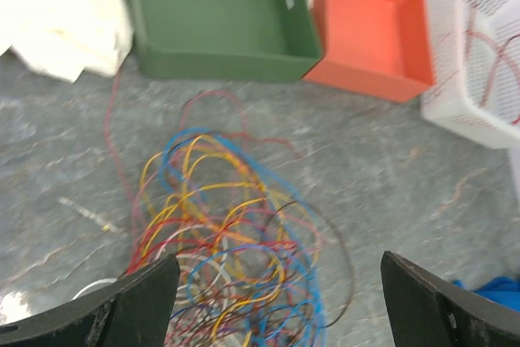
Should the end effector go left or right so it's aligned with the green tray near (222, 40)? left
